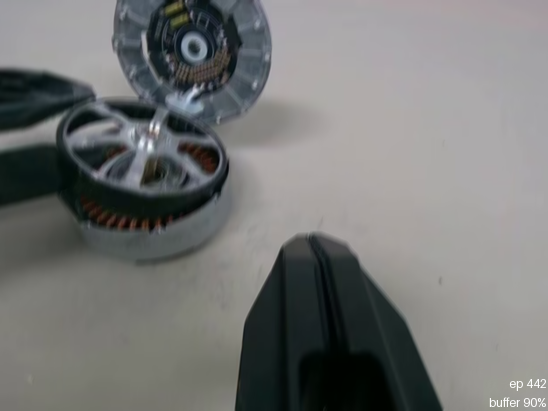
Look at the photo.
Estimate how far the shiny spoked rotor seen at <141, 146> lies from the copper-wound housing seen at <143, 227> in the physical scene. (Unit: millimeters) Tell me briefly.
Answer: It comes to 55 millimetres.
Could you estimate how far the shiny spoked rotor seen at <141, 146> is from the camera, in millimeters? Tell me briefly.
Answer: It's roughly 201 millimetres from the lens.
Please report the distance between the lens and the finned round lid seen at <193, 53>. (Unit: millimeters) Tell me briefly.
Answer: Around 211 millimetres.
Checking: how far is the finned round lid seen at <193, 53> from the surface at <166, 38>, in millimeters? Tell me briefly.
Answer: Roughly 18 millimetres in a straight line.
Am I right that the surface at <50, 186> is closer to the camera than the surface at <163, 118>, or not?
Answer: Yes.
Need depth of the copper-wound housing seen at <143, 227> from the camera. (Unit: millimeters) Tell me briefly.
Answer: Looks like 173 millimetres.
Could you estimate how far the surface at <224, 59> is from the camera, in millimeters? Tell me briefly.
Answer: 211 millimetres from the camera.
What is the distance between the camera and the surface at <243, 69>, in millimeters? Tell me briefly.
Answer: The camera is 211 millimetres from the surface at <243, 69>.
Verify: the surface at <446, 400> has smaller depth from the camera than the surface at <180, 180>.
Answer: Yes.
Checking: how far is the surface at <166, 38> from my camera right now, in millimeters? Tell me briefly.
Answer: It's roughly 208 millimetres from the lens.
